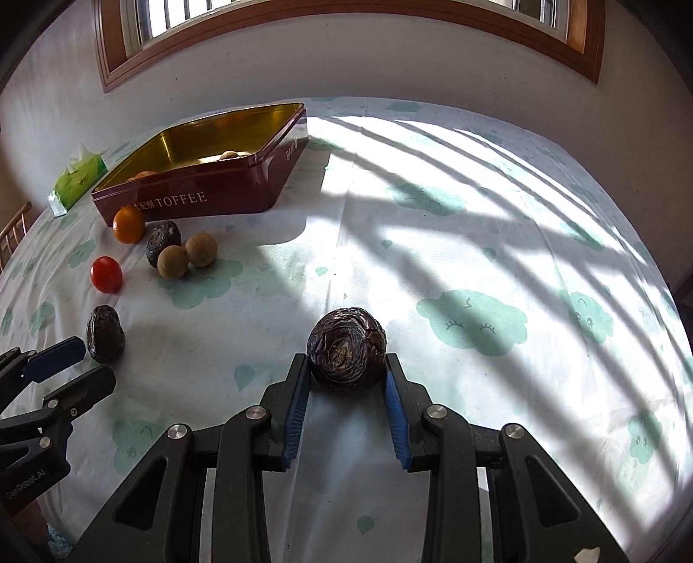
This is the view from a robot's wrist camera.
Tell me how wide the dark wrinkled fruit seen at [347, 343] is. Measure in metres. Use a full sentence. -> The estimated width of the dark wrinkled fruit seen at [347, 343] is 0.034 metres.
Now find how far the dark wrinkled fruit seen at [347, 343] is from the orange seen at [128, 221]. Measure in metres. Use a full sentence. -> Going straight from the orange seen at [128, 221] to the dark wrinkled fruit seen at [347, 343] covers 0.225 metres.
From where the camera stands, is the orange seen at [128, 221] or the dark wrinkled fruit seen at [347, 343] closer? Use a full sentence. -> Comparing how far the orange seen at [128, 221] and the dark wrinkled fruit seen at [347, 343] are from the camera, the nearer is the dark wrinkled fruit.
